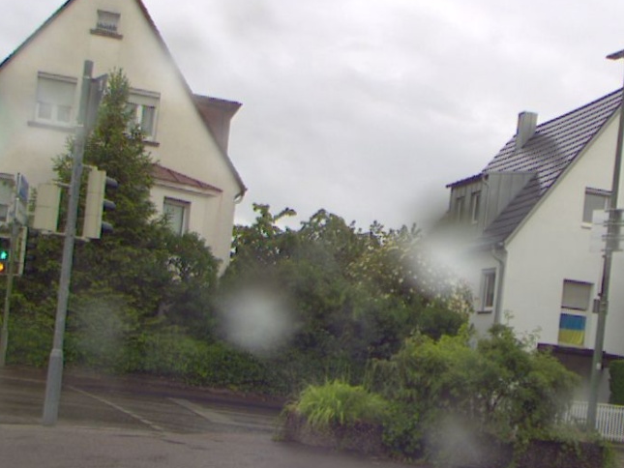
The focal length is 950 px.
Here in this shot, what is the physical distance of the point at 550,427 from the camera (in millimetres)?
12607

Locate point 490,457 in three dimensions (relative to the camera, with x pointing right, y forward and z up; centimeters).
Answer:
(220, 1151, -266)

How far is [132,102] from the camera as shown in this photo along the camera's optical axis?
2752 centimetres

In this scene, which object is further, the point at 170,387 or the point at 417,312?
the point at 417,312

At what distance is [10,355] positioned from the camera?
75.5 ft

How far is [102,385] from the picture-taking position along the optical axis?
22611mm

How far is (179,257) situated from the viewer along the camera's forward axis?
79.5 ft

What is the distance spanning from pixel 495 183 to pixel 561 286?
14.1ft

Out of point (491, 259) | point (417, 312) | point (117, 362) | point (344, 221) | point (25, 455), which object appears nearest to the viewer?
point (25, 455)

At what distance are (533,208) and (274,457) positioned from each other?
2081 cm

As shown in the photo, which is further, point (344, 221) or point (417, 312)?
point (344, 221)

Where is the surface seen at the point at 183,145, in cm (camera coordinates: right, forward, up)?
(-363, 2759, 236)

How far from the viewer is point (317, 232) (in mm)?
39082

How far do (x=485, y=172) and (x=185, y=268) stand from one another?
12.3m

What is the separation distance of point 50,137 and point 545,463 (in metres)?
18.8

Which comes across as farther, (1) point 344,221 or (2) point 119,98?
(1) point 344,221

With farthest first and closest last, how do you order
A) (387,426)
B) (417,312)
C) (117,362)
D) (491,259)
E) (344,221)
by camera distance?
(344,221), (491,259), (417,312), (117,362), (387,426)

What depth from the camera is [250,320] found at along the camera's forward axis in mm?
24550

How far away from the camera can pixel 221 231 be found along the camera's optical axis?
90.7ft

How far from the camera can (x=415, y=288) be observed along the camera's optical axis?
92.0 feet

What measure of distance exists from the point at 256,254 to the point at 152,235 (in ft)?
49.4

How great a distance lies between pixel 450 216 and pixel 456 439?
959 inches

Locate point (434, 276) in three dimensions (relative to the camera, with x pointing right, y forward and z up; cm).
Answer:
(354, 2738, -119)
